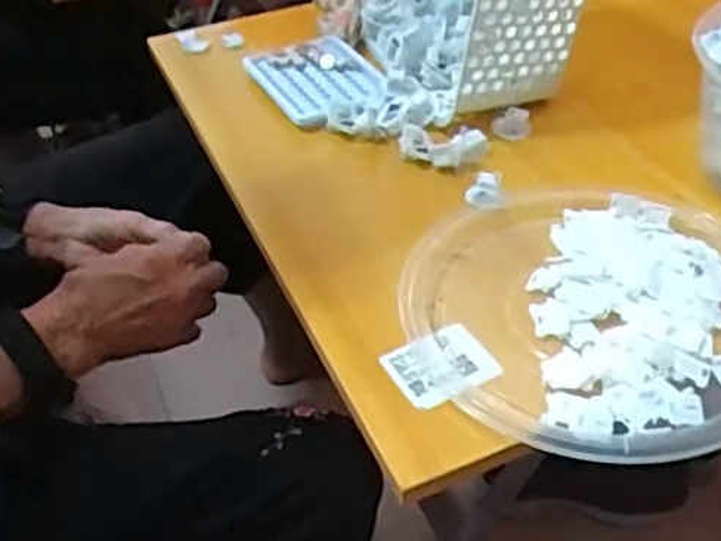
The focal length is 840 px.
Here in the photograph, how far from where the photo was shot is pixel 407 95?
700 millimetres

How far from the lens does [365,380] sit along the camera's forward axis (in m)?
0.492

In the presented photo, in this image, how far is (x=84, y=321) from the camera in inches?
22.37

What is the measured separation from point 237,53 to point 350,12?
0.122m

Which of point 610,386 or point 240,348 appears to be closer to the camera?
point 610,386

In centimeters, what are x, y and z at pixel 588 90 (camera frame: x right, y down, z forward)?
(20.5, -16.1, 74.5)

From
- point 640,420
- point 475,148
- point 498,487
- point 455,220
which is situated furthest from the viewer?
point 498,487

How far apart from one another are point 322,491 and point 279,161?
0.262m

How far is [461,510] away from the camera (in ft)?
2.727

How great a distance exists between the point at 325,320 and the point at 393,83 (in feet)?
0.876

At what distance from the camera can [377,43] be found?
78.4 cm

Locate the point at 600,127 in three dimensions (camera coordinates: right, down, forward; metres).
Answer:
(0.200, -0.119, 0.693)

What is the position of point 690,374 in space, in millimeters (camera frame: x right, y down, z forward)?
(188, 59, 471)

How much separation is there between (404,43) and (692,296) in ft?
1.211

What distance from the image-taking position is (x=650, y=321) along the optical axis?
49.5cm

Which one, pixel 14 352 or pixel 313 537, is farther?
pixel 313 537

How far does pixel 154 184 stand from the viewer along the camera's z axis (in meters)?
0.860

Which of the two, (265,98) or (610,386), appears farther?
(265,98)

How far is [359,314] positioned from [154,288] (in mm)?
155

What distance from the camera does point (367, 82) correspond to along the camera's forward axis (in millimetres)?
768

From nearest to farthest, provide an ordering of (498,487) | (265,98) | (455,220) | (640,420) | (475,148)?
1. (640,420)
2. (455,220)
3. (475,148)
4. (265,98)
5. (498,487)

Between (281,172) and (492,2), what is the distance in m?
0.209

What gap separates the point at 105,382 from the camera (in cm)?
105.5
